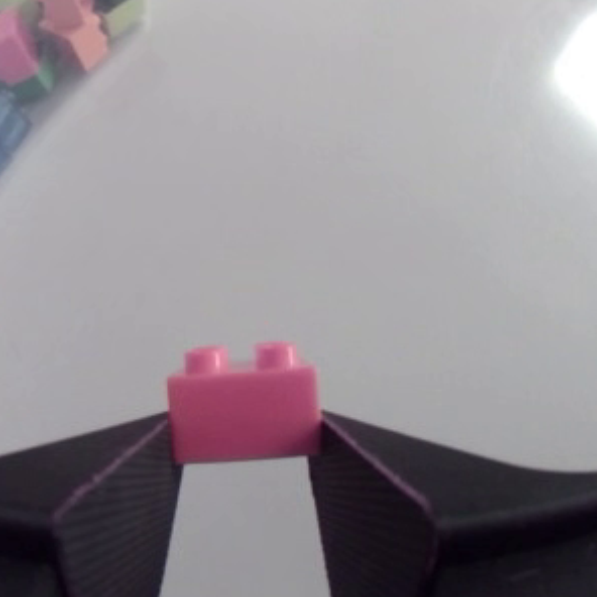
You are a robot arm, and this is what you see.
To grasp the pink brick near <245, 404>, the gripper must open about 2.1 cm.
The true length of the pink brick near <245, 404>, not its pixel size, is 3.2 cm.
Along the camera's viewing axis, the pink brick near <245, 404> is 9.7 cm out.
